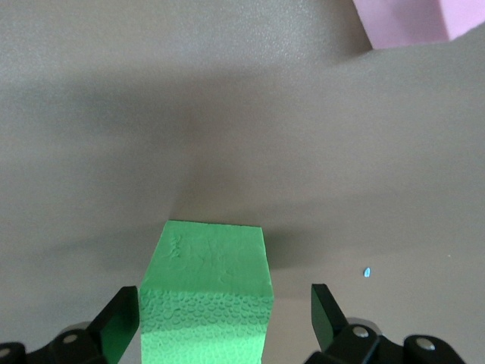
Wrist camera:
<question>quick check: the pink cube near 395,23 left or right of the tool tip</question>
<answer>right</answer>
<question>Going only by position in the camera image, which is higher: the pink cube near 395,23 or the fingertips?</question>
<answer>the pink cube near 395,23</answer>
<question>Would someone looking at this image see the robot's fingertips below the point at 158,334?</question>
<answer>no</answer>
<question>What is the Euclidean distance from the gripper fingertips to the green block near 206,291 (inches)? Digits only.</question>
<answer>1.5</answer>
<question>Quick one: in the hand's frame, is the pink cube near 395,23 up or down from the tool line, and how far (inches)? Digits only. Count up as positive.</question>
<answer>5.1</answer>
